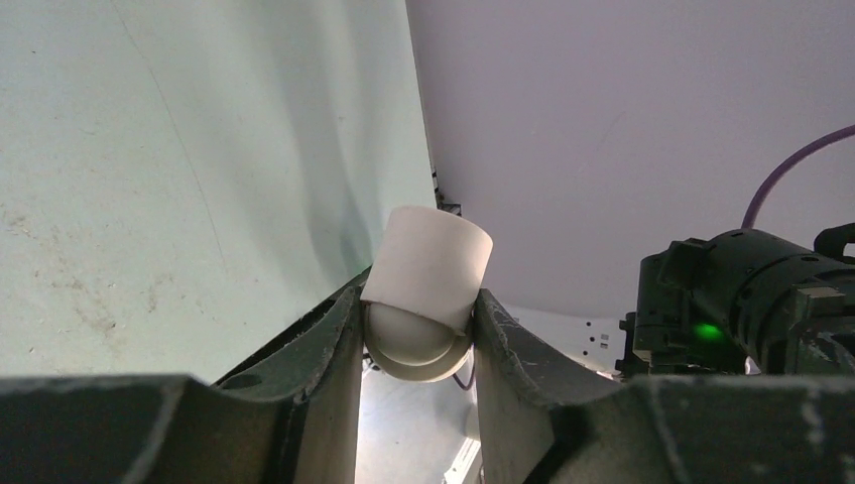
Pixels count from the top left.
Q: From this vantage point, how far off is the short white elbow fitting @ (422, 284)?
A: 4.9 in.
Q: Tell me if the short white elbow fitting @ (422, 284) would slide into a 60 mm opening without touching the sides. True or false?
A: true
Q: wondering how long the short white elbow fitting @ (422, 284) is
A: I'd put the short white elbow fitting @ (422, 284) at 2.1 in.
